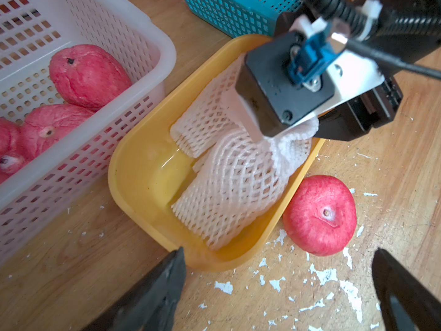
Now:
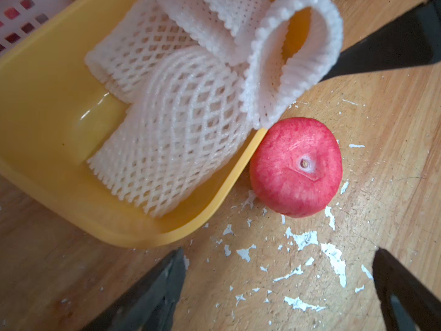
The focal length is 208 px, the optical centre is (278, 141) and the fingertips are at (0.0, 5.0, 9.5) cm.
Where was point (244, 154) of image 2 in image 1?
[282, 204]
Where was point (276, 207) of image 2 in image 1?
[304, 247]
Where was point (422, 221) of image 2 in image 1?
[433, 266]
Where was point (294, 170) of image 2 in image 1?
[319, 218]
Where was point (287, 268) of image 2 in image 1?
[311, 300]
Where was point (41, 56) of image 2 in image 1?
[148, 129]
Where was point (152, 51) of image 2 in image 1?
[214, 122]
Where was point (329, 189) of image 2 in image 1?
[346, 235]
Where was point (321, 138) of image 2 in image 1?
[339, 193]
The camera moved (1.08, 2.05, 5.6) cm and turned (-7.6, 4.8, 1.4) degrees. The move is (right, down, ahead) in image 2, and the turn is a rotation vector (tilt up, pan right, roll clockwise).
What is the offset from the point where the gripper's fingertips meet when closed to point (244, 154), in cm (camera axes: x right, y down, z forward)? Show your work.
Match in image 1: (282, 204)
Lens distortion: small
Corrected for the turn = (282, 204) rotated by (7.6, -4.8, -1.4) degrees = (266, 175)
Disparity in x = 266 - 244 = 22 px
Pixels from centre = 266 - 278 = -12 px
Depth = (focal length * move right - pixels from centre * move ahead) / disparity = (208 * 1.08 - (-12) * 5.6) / 22 = (224.64 - (-67.2)) / 22 = 291.84 / 22 = 13.3 cm
Right of the camera = (x - centre x) * depth / focal length = (244 - 278) * 13.3 / 208 = -2.2 cm
Down from the camera = (y - centre y) * depth / focal length = (154 - 141) * 13.3 / 208 = 0.8 cm
From the fingertips = (right, down, depth) - fingertips = (-2.2, 0.8, 13.3) - (0.0, 5.0, 9.5) = (-2.2, -4.2, 3.8) cm
Between the fingers? no
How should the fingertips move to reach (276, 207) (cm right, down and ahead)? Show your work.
Match in image 1: (304, 247)
Lens distortion: small
Corrected for the turn = (304, 247) rotated by (7.6, -4.8, -1.4) degrees = (288, 213)
Disparity in x = 288 - 276 = 12 px
Pixels from centre = 288 - 278 = 10 px
Depth = (focal length * move right - pixels from centre * move ahead) / disparity = (208 * 1.08 - 10 * 5.6) / 12 = (224.64 - 56) / 12 = 168.64 / 12 = 14.1 cm
Right of the camera: about -0.2 cm
Down from the camera: about 4.2 cm
From the fingertips = (right, down, depth) - fingertips = (-0.2, 4.2, 14.1) - (0.0, 5.0, 9.5) = (-0.2, -0.8, 4.6) cm
Between the fingers? no
